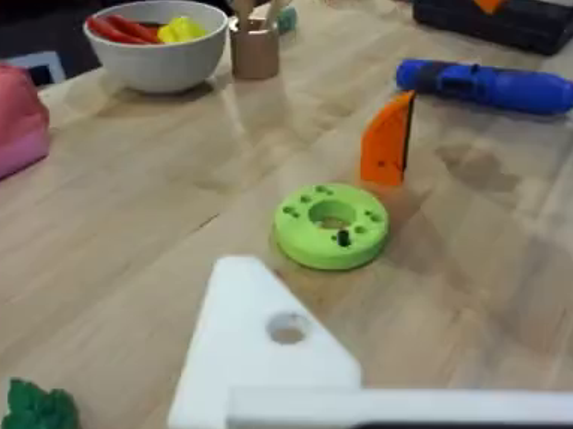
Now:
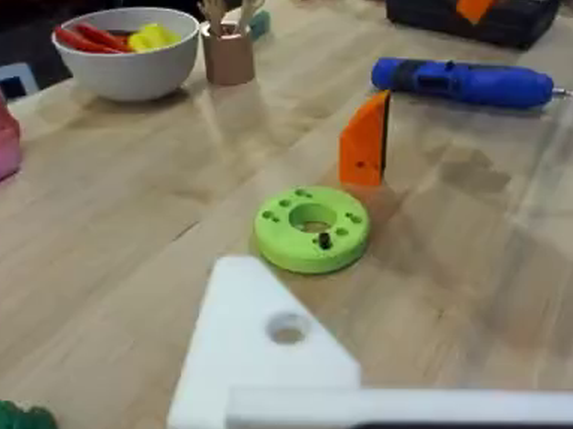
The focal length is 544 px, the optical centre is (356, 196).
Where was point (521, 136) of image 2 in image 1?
[544, 142]
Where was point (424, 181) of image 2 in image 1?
[444, 183]
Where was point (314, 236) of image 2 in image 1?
[334, 233]
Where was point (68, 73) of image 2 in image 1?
[97, 63]
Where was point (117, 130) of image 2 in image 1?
[143, 121]
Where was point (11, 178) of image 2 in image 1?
[39, 163]
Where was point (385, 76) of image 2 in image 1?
[409, 77]
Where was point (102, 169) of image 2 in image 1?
[127, 158]
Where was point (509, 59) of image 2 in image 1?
[534, 64]
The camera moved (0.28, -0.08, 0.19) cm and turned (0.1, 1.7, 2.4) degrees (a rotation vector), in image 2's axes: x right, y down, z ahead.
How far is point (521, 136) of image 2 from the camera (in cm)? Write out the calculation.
Match in image 1: (544, 142)
Lens distortion: small
Corrected for the turn = (544, 142) rotated by (-0.1, -1.7, -2.4) degrees = (524, 136)
Shift in x = 524 - 521 = 3 px, too small to triangulate
Estimated depth ~ 57.6 cm
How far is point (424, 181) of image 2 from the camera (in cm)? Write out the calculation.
Match in image 1: (444, 183)
Lens distortion: small
Corrected for the turn = (444, 183) rotated by (-0.1, -1.7, -2.4) degrees = (427, 181)
Shift in x = 427 - 424 = 3 px, too small to triangulate
Estimated depth ~ 50.3 cm
